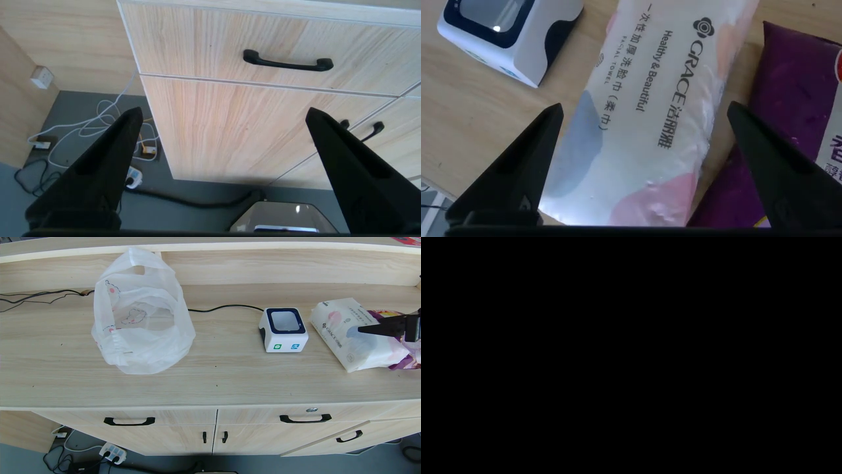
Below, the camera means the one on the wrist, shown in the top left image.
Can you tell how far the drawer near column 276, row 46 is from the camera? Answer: 11.2 in.
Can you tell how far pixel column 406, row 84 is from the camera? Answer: 13.4 in.
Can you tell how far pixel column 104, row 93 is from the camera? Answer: 45.3 in.
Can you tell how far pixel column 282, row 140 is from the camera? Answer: 21.3 in.
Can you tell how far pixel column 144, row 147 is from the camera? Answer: 41.4 in.
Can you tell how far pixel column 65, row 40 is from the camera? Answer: 34.5 in.
